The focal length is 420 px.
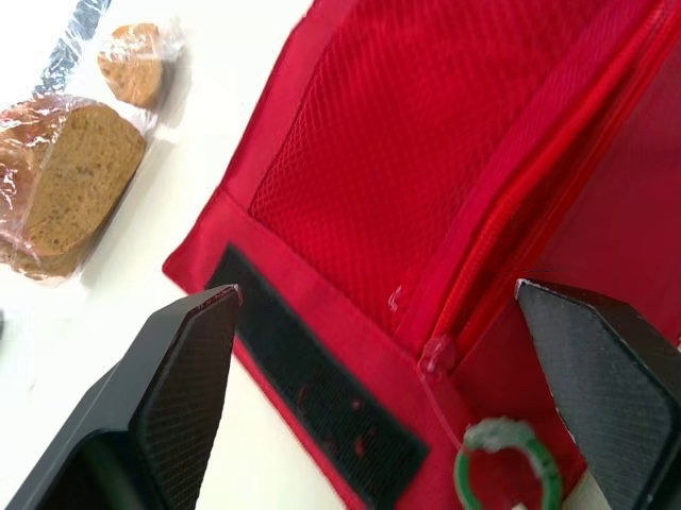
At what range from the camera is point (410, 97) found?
0.127 meters

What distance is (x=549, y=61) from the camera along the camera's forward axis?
103mm

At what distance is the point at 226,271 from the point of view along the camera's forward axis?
17.2 centimetres

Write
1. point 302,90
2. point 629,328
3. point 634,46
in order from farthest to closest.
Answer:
point 302,90
point 634,46
point 629,328

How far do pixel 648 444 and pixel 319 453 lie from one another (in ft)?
0.294

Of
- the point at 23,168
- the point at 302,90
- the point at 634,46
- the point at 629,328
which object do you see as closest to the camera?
the point at 629,328

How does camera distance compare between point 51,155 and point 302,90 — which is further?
point 51,155

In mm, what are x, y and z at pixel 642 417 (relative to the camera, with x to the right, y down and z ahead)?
(44, 24, 61)

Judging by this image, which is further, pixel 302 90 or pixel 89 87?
pixel 89 87

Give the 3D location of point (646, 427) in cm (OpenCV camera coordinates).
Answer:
(4.4, 2.5, 6.0)

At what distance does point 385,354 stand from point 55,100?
0.262 metres

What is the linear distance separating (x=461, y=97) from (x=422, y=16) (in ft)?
0.108

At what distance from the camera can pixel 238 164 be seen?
18.1 centimetres

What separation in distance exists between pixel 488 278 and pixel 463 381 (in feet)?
0.083

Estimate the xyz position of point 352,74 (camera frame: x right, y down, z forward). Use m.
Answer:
(0.004, -0.062, 0.142)

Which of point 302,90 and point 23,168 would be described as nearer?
point 302,90

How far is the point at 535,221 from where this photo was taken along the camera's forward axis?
9.8 cm

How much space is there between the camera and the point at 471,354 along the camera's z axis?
0.100 meters

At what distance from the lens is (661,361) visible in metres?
0.061

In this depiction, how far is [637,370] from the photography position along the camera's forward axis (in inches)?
2.40

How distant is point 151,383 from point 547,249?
8.6 centimetres

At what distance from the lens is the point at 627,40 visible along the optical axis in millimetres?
92

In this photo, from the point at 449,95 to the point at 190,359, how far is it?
0.097m
